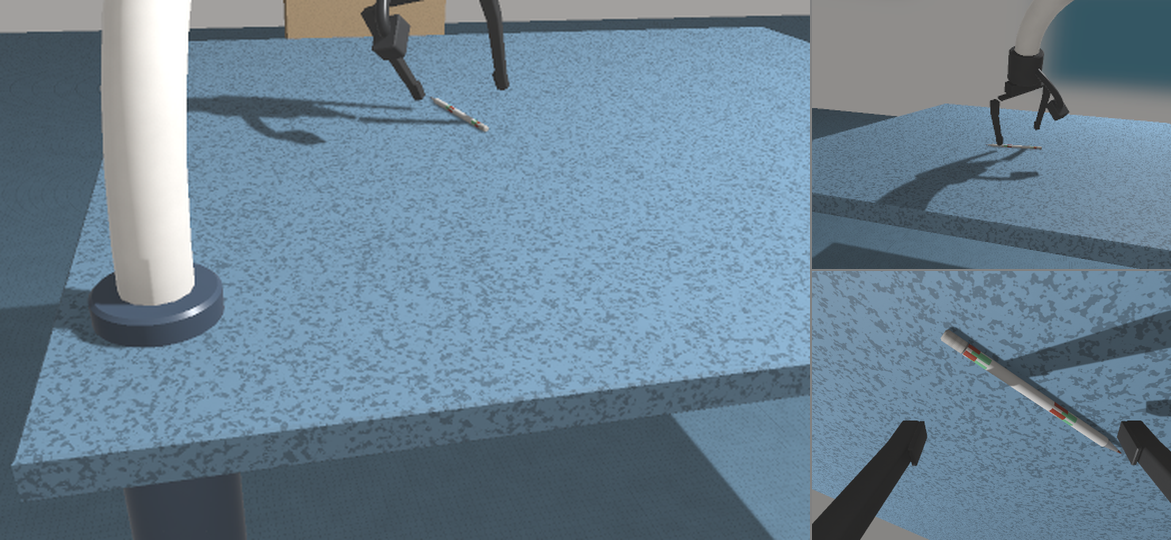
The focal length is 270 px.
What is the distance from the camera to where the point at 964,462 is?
0.294 meters

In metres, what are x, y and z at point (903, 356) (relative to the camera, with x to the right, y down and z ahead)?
(-0.056, -0.032, 0.182)

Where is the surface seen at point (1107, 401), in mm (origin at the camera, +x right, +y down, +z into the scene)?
(68, -2, 157)

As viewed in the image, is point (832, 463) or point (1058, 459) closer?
point (1058, 459)

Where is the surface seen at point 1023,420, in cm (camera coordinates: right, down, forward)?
(2.3, 1.1, 19.9)

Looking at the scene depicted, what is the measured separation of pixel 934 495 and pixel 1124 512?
0.904 feet

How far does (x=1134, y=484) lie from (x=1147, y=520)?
8.4 cm

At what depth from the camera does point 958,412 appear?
216 millimetres

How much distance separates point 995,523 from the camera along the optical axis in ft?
1.518

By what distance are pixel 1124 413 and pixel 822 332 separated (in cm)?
20.0

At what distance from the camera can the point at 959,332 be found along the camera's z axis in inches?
5.90

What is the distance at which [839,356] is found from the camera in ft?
0.673

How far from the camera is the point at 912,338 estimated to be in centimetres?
16.6

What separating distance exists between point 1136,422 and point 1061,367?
4.9 centimetres

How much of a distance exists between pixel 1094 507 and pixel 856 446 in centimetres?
29.0

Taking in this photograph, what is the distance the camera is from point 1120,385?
0.143 m

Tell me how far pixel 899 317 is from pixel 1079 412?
12.0 centimetres

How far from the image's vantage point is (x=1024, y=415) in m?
0.193

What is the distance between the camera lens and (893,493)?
1.628ft
